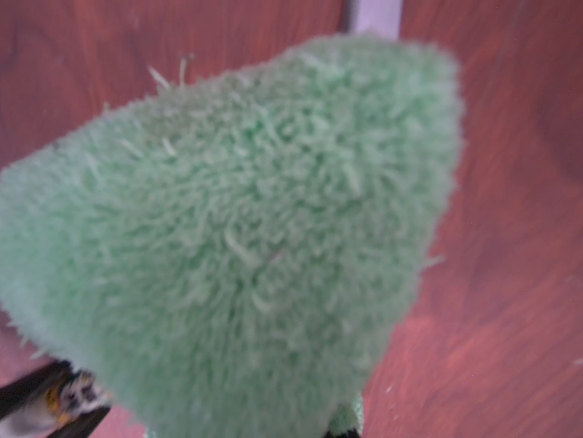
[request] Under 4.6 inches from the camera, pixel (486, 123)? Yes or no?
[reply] Yes.
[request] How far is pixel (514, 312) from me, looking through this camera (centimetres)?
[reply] Approx. 10.8 centimetres.
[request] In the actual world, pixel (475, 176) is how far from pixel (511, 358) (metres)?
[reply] Approx. 0.079 metres.
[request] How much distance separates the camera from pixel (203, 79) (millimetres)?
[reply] Approx. 74 millimetres.
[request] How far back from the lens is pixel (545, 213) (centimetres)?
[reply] Approx. 9.3 centimetres.
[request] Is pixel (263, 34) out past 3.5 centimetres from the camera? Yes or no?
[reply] Yes.
